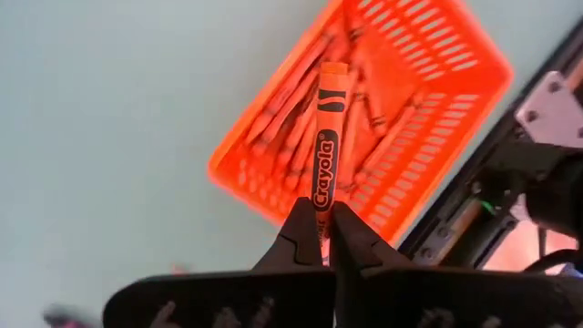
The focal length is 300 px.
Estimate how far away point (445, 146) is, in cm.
18.2
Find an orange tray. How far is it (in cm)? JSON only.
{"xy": [432, 54], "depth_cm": 19.5}
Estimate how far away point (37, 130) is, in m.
0.158
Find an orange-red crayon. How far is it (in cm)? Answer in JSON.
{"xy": [268, 136], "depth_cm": 18.9}
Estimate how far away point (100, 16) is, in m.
0.160
